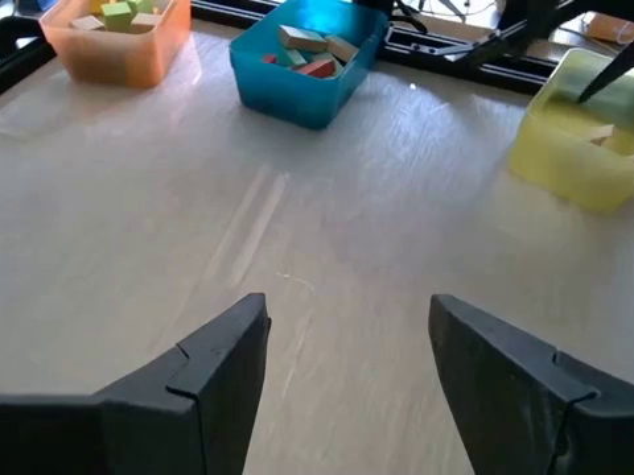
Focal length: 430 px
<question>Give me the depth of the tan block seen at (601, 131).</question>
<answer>20 inches</answer>
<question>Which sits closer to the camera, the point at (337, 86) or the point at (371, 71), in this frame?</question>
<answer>the point at (337, 86)</answer>
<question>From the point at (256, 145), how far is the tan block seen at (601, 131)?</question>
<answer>15 inches</answer>
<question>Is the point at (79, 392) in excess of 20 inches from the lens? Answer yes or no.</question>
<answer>no</answer>
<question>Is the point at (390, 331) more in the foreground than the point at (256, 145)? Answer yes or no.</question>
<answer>yes</answer>
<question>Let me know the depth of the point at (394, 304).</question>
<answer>14 inches</answer>
